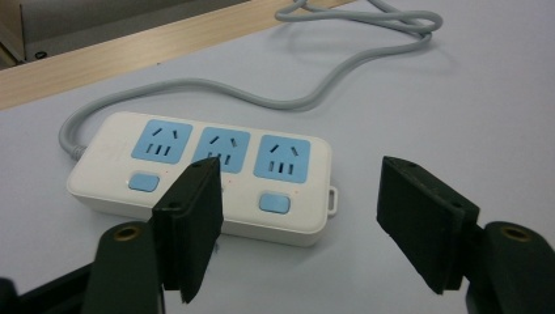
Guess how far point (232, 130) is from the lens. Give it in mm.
202 mm
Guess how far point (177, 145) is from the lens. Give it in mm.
194 mm
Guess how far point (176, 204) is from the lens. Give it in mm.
73 mm
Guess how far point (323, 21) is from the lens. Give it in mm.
328 mm
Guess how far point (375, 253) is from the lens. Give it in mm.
184 mm
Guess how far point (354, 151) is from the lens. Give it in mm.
229 mm
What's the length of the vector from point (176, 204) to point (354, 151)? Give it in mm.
179 mm
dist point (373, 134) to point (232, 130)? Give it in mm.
119 mm
